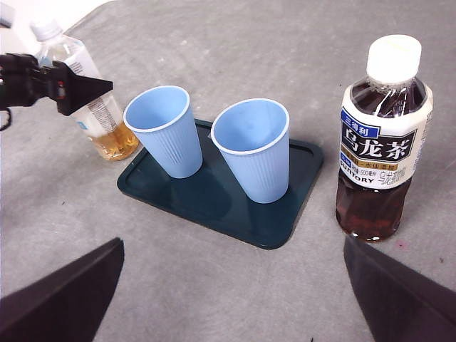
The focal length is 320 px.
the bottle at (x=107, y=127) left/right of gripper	Left
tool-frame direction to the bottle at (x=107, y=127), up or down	Down
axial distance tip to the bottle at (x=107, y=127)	354 millimetres
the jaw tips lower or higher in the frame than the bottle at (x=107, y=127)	Lower
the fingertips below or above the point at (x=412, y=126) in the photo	Below
